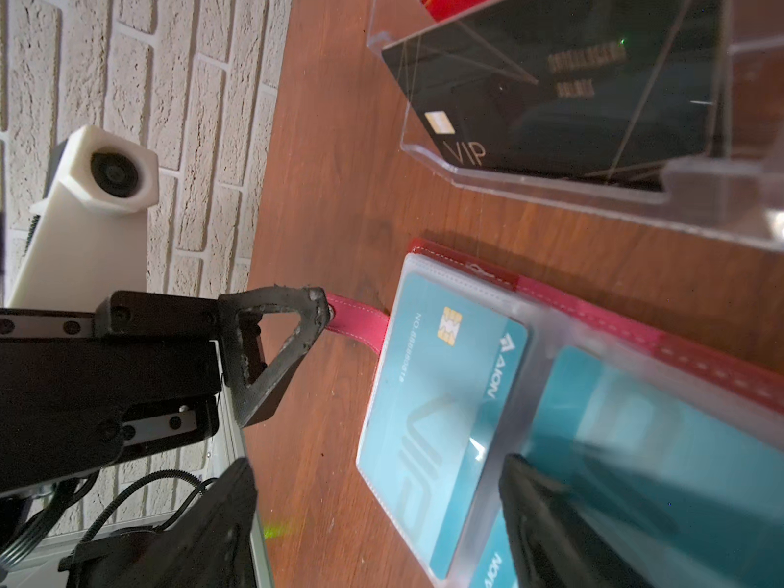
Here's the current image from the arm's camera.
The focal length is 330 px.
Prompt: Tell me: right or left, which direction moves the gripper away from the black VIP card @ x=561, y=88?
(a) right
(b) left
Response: b

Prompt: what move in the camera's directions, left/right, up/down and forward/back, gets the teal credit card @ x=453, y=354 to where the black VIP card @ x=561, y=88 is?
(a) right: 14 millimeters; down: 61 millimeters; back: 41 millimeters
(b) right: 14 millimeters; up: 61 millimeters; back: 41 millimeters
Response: b

